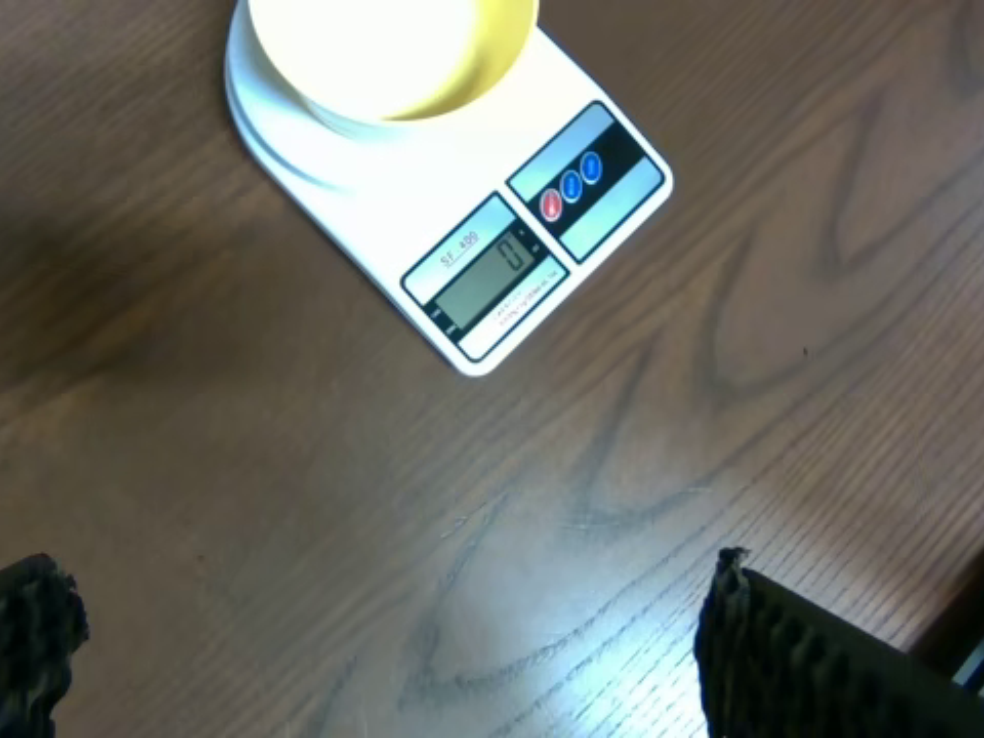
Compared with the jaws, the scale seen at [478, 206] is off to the right.
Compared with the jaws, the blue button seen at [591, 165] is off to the right.
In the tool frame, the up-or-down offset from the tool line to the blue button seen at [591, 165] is 1.7 centimeters up.
